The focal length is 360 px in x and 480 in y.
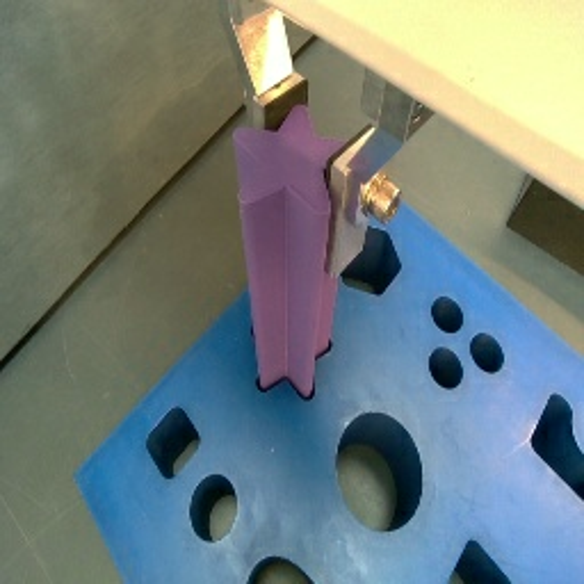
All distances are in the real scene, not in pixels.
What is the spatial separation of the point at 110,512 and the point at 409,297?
0.18 m

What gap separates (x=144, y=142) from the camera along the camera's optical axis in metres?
0.30

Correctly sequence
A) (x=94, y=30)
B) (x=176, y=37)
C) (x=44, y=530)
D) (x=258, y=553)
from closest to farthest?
(x=258, y=553), (x=44, y=530), (x=94, y=30), (x=176, y=37)

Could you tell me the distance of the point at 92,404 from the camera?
0.783 ft

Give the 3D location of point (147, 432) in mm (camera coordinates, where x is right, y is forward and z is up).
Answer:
(-70, 179, -52)

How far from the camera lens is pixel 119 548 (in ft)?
0.52

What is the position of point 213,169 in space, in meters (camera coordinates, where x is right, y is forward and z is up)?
(-0.065, 0.324, 0.085)

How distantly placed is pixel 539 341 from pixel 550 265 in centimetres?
12.4

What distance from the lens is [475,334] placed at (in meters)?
0.20

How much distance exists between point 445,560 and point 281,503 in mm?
74

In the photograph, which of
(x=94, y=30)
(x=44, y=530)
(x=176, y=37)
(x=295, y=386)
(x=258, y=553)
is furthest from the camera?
(x=176, y=37)

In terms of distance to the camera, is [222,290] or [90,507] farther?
[222,290]

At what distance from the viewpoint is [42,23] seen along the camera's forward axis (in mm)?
251

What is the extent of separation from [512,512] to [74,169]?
319 millimetres

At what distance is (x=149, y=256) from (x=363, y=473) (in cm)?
20.1

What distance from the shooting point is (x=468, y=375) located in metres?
0.18

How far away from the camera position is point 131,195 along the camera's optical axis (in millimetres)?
295

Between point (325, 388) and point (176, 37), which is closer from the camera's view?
point (325, 388)

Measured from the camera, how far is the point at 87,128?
0.892 feet

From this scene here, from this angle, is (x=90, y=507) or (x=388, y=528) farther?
(x=388, y=528)

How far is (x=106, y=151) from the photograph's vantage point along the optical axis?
0.28 metres

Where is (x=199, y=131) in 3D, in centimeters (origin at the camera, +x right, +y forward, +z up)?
(-7.9, 32.8, 11.3)

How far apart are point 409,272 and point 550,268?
0.15 metres
